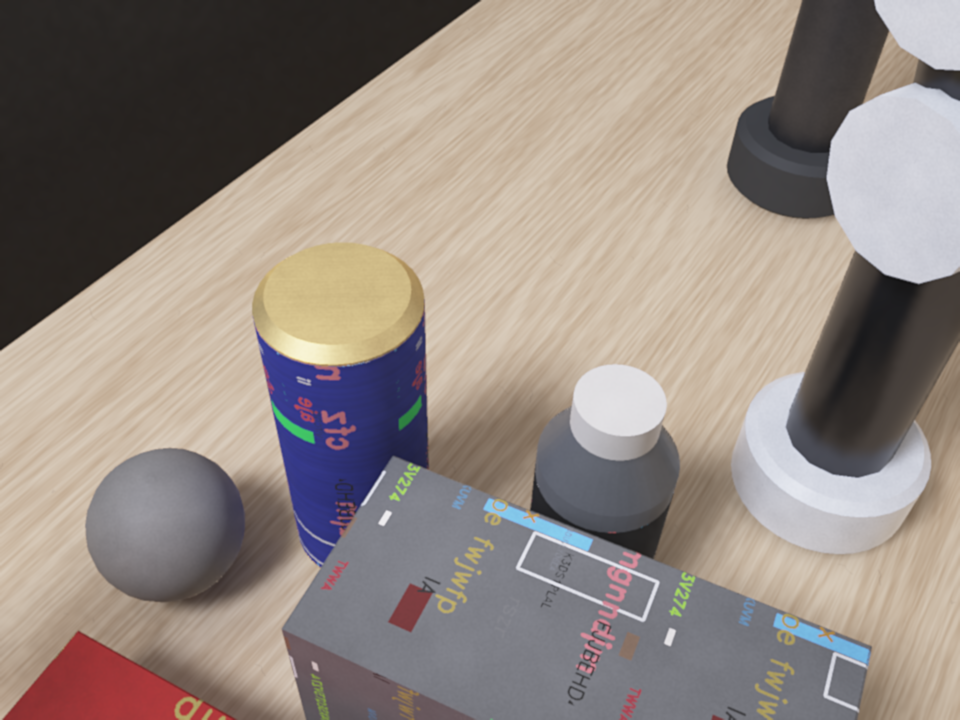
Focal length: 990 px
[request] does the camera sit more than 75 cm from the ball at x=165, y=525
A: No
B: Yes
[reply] A
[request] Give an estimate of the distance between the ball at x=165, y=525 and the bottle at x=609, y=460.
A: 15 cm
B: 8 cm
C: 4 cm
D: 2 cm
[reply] A
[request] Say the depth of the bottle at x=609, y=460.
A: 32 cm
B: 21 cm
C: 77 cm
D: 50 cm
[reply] A
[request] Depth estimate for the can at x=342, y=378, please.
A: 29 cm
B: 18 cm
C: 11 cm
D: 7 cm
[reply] A
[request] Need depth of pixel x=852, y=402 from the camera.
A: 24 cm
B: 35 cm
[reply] B
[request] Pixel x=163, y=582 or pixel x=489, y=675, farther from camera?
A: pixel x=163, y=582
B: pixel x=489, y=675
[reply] A
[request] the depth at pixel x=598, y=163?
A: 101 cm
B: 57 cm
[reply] B
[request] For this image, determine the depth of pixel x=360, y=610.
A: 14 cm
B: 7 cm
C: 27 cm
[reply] C
